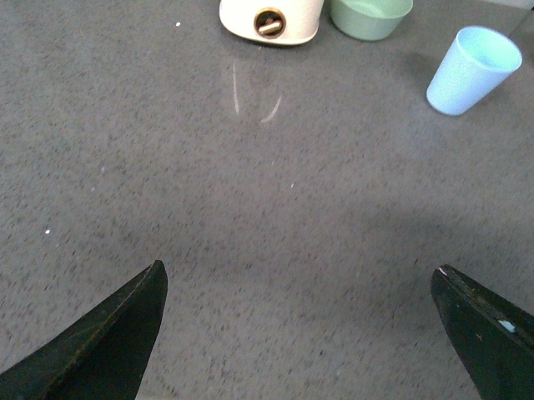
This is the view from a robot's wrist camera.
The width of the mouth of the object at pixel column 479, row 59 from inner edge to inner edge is 72 millimetres.
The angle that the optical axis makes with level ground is 59°.
